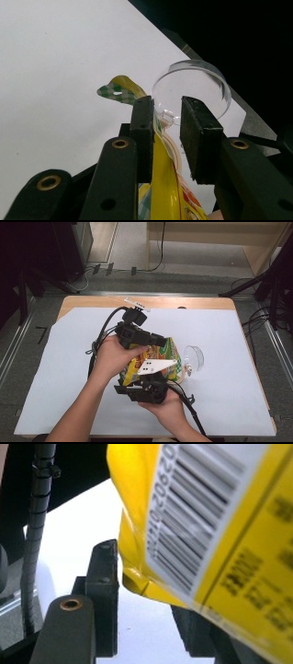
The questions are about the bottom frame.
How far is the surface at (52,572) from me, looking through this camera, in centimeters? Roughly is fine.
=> 31
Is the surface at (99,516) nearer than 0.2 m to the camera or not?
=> no
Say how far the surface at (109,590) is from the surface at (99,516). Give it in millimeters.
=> 282
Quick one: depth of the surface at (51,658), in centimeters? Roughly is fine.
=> 5
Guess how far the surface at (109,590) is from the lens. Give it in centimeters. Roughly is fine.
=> 8
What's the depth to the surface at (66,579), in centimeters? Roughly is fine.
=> 30
